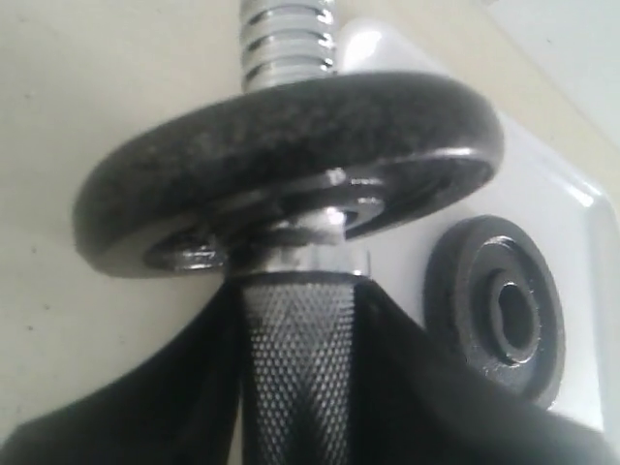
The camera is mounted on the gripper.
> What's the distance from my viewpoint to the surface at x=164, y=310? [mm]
~132 millimeters.
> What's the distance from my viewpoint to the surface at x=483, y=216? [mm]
~207 millimeters.
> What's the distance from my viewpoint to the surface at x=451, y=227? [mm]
~203 millimeters.
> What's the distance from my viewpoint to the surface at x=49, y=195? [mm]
~122 millimeters.
